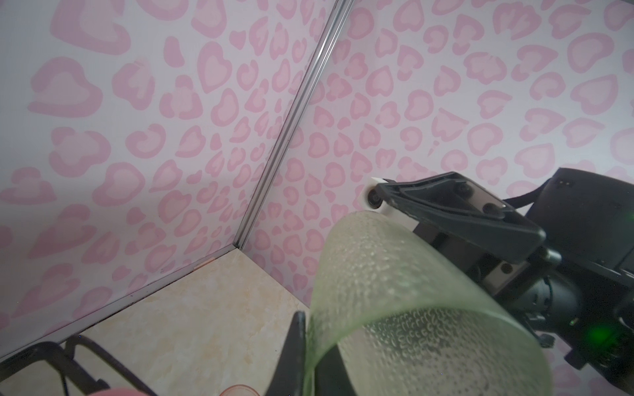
depth to point x=300, y=102:
0.647 m
point x=309, y=364 depth from viewpoint:
0.068 m
point x=335, y=329 range from camera:
0.067 m
point x=157, y=330 depth value:
0.430 m
farther object (point x=130, y=296 | point x=314, y=265):
point x=314, y=265
point x=130, y=296 → point x=300, y=102 length:
0.605 m
